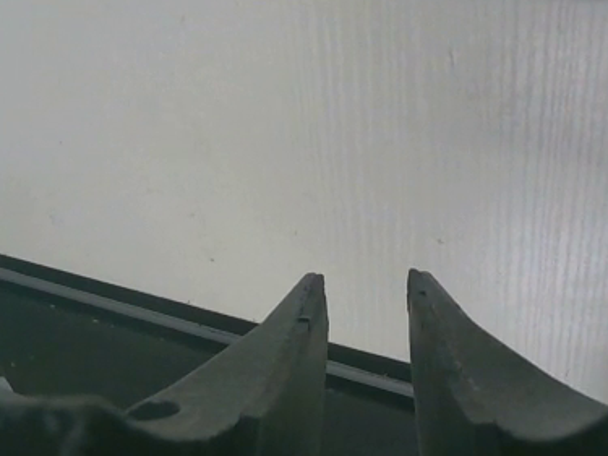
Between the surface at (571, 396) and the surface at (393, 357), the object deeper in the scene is the surface at (393, 357).
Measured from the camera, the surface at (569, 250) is 242 millimeters away.
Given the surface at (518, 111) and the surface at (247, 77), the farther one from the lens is the surface at (247, 77).
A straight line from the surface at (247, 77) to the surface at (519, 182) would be 121 millimeters long.
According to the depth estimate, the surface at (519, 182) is 235 millimeters from the camera.
